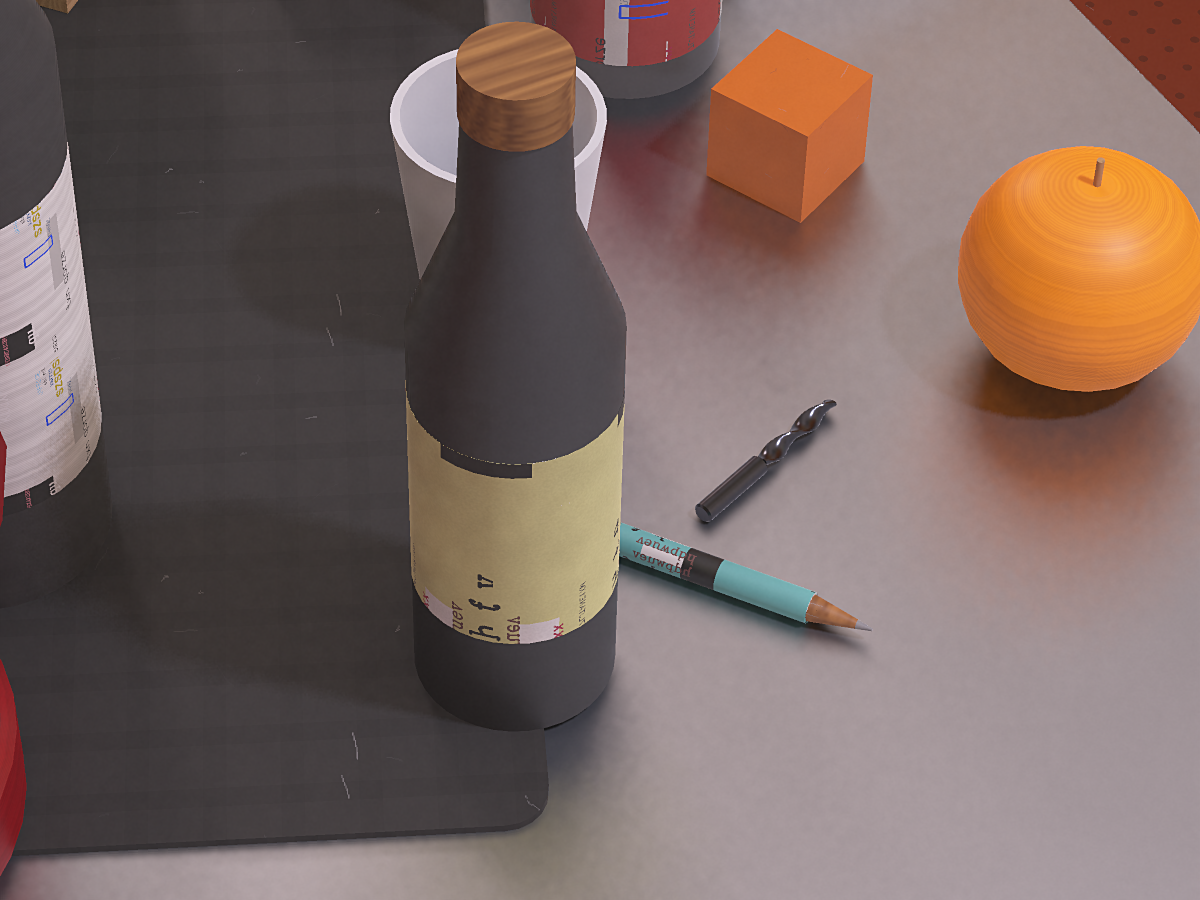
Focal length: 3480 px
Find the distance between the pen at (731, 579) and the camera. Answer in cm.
105.0
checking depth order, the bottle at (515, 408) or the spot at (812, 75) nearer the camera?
bottle at (515, 408)
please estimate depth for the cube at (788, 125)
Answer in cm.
114.6
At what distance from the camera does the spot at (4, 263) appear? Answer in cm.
94.9
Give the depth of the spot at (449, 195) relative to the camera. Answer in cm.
105.6
